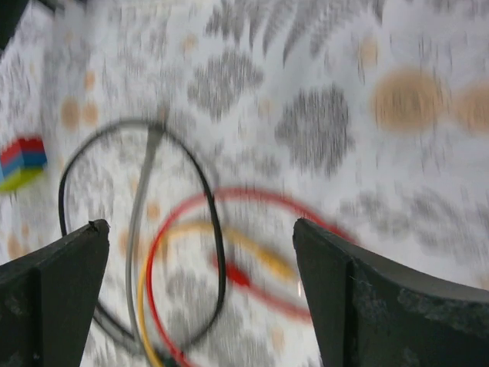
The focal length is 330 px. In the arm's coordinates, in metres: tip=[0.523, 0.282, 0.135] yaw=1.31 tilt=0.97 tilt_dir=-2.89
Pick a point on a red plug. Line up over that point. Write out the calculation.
Red plug: at (236, 276)
Spot straight below the gripper: (302, 199)
Offset right in the image ≈ -0.056 m
Offset up in the image ≈ -0.071 m
Image right, in the arm's axes = (cos(yaw), sin(yaw)) = (cos(1.31), sin(1.31)) = (0.258, 0.966)
Image up, in the arm's axes = (-sin(yaw), cos(yaw)) = (-0.966, 0.258)
Move = offset right × image right + offset up × image up = -0.056 × (0.258, 0.966) + (-0.071) × (-0.966, 0.258) = (0.054, -0.072) m
Goal = tip + move = (0.523, 0.282) + (0.054, -0.072) = (0.577, 0.210) m
Distance to move = √(0.054² + (-0.072)²) = 0.090 m
Lined up before the move (within 0.02 m)? 0.090 ≥ 0.02, so no
